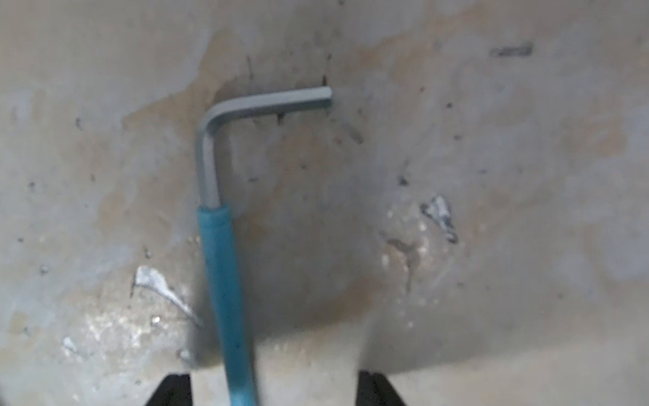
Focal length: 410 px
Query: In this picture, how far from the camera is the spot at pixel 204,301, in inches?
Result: 3.7 inches
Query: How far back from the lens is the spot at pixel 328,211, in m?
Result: 0.091 meters
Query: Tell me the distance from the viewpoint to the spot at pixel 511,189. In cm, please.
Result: 9.4 centimeters
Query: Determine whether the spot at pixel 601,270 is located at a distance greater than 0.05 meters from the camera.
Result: yes
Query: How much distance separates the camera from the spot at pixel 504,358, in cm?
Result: 10.9 centimeters
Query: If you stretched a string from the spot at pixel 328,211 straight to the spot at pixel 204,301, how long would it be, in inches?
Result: 1.4 inches
